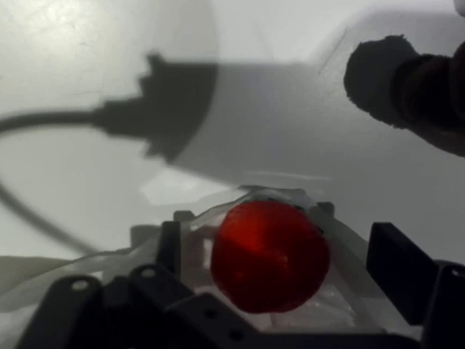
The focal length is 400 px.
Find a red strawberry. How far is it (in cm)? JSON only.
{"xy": [269, 263], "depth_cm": 15.5}
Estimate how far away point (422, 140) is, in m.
0.179
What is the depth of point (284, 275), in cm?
15.4
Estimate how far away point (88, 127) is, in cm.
16.6
